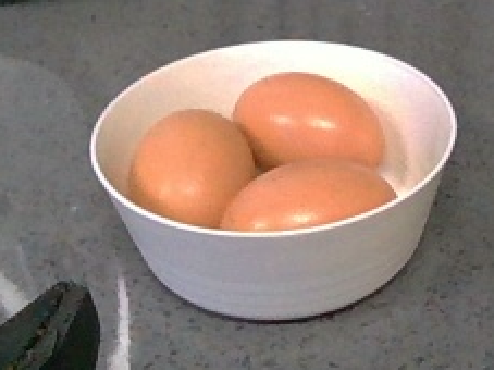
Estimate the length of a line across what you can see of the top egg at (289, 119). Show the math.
Physical size ≈ 5.1 cm
Opposite edges: (236, 119), (379, 119)
Size in pixels = 379 - 236 = 143 px
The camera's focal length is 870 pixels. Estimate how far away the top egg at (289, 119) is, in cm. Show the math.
Distance from the camera = focal length × physical size / size in pixels = 870 × 5.1 / 143 = 31.0 cm
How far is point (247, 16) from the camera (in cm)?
47.3
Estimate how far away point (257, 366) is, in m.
0.257
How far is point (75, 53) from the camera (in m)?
0.435
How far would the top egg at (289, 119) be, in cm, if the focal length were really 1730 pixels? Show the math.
Distance from the camera = focal length × physical size / size in pixels = 1730 × 5.1 / 143 = 61.7 cm
